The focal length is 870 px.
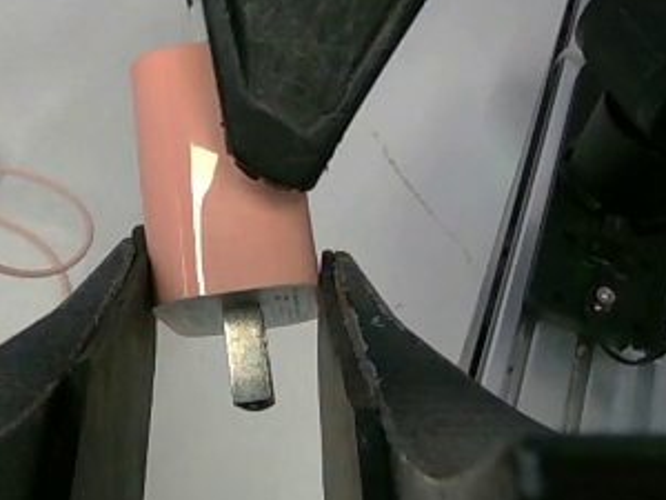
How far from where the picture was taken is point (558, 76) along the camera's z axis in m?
0.56

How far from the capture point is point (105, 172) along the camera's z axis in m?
0.46

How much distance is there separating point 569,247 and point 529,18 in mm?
207

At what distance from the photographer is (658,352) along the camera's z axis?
431 millimetres

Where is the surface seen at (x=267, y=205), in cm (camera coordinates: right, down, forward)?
(-1.0, -0.7, 13.2)

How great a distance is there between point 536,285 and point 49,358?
1.243ft

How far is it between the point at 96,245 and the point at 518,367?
0.714ft

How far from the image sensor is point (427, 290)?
0.45 metres

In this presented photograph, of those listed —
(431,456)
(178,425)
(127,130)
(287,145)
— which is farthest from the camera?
(127,130)

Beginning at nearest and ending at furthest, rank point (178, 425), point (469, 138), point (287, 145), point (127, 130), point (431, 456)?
point (431, 456) < point (178, 425) < point (287, 145) < point (127, 130) < point (469, 138)

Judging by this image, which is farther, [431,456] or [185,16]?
[185,16]

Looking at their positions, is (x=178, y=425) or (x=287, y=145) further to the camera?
(x=287, y=145)

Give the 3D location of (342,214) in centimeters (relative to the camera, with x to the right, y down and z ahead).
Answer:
(0.5, -2.0, 47.2)

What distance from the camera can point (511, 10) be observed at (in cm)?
59.8

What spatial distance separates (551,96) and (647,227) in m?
0.12

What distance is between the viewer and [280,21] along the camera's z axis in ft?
0.39

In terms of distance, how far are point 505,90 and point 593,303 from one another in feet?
0.54

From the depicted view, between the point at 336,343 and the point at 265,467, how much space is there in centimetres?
8.1

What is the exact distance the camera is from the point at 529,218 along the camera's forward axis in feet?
1.58

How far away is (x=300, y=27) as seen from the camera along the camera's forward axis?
4.72 inches

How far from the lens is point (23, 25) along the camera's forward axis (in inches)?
20.47

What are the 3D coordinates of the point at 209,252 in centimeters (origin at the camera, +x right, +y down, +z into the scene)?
(-1.9, 0.0, 13.0)
